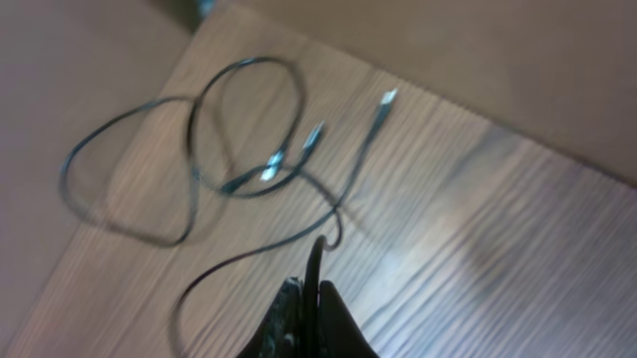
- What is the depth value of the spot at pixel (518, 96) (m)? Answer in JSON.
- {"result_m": 0.221}
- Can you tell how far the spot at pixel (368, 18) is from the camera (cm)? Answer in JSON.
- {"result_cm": 24.7}
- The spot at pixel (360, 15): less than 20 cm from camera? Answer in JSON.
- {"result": false}
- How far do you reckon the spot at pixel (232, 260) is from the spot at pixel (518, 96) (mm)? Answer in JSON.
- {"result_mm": 301}
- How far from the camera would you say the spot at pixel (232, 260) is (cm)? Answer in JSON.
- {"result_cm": 35.1}
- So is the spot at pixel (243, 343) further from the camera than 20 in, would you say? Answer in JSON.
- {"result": false}
